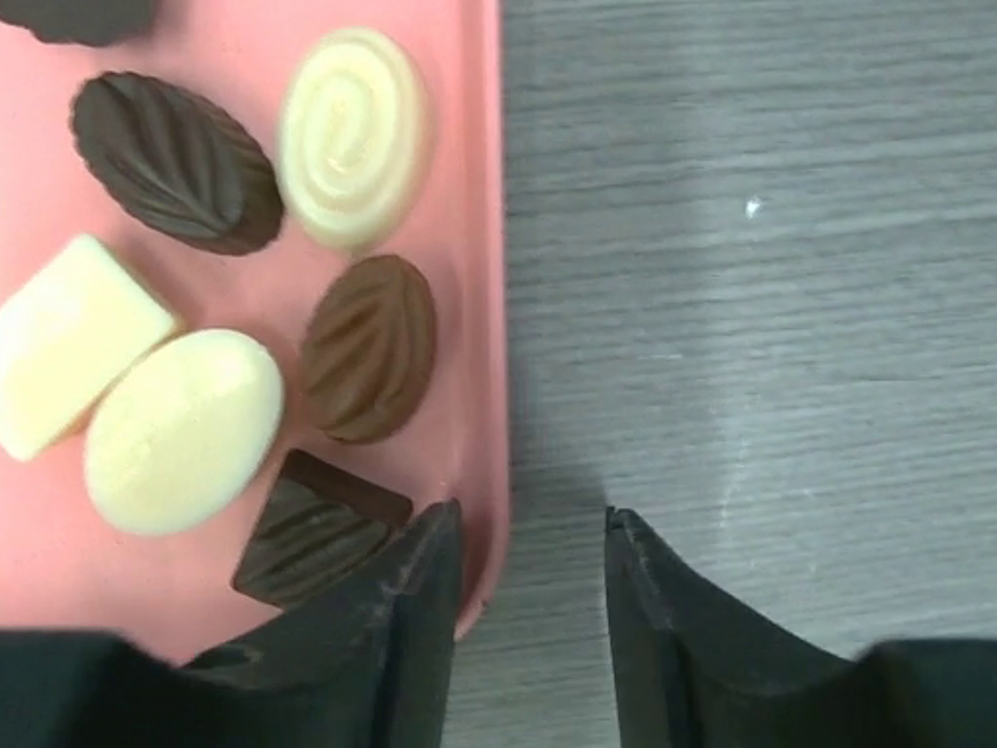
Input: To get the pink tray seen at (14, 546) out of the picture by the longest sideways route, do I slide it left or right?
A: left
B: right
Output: B
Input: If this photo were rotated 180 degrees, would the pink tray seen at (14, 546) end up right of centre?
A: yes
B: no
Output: A
